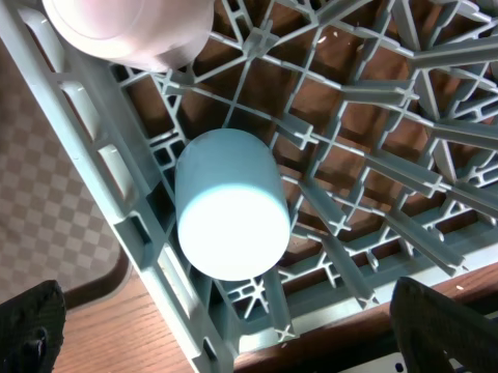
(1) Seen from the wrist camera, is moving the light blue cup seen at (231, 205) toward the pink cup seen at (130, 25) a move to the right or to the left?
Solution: left
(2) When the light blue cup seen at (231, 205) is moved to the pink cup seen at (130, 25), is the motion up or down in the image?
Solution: up
